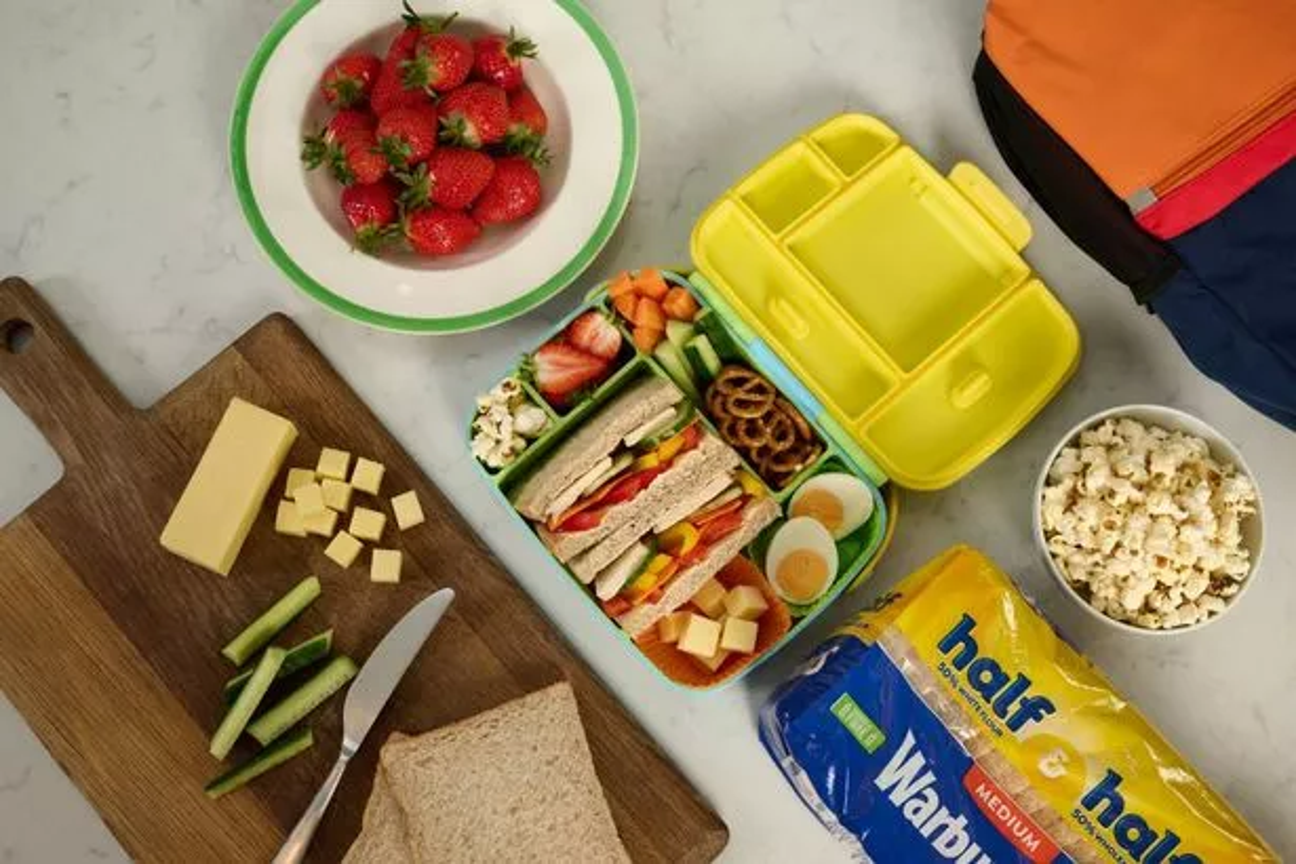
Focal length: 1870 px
(1) Compute the depth of the bowl of popcorn at <1149, 519> in camera coordinates.
Solution: Maybe 102.5 centimetres.
(2) Could you check if the lunch box lid at <890, 296> is closer to the camera than 300 centimetres?
Solution: yep
(3) What depth would a depth sensor at the camera report for the yellow bento lunch box at <833, 359>?
Solution: About 107.7 centimetres.
(4) how about the whole grain bread at <645, 504>, is it farther than 65 centimetres from the camera
Solution: yep
